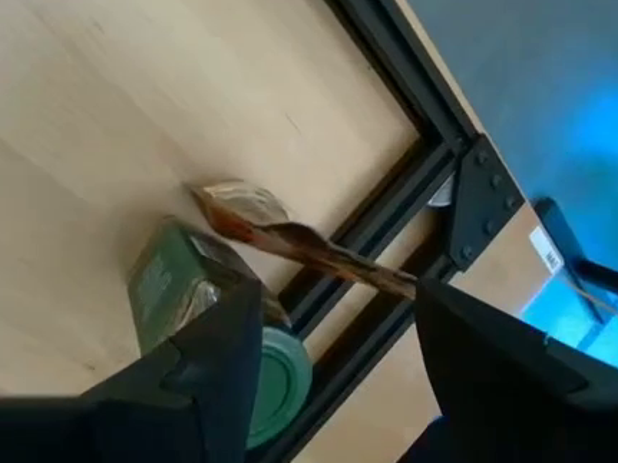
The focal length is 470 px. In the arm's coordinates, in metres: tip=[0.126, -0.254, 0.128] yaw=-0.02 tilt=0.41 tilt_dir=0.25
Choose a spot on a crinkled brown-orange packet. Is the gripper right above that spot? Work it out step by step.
Crinkled brown-orange packet: at (268, 224)
Where the gripper would land: (213, 204)
Gap right in the image ≈ 0.018 m
Gap up in the image ≈ -0.005 m
Image right, in the arm's axes = (cos(yaw), sin(yaw)) = (cos(-0.02), sin(-0.02)) = (1.000, -0.020)
Image up, in the arm's axes = (-sin(yaw), cos(yaw)) = (0.020, 1.000)
Move = gap right × image right + gap up × image up = 0.018 × (1.000, -0.020) + (-0.005) × (0.020, 1.000) = (0.018, -0.005) m
New position = tip + move = (0.126, -0.254) + (0.018, -0.005) = (0.144, -0.259) m
Distance to move = √(0.018² + (-0.005)²) = 0.019 m
Lined up (within 0.02 m)? 0.019 < 0.02, so yes
